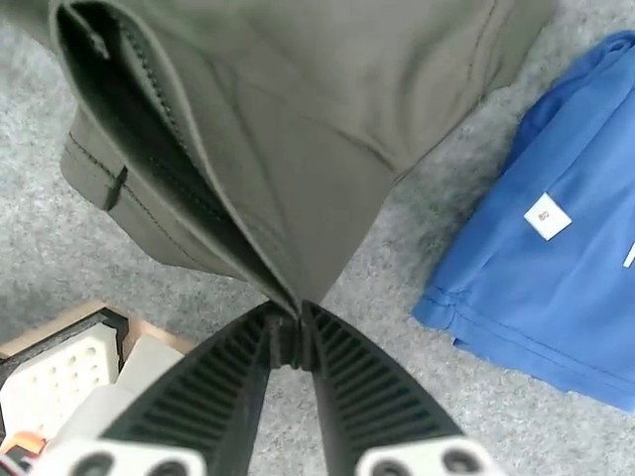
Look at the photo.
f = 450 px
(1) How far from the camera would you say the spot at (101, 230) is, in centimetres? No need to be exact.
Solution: Approximately 22 cm.
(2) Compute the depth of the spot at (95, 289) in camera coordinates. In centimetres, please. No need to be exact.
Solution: That's 22 cm.
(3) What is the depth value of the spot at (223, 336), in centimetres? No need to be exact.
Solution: 11 cm, roughly.
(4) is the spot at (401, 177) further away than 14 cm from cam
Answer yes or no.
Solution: yes
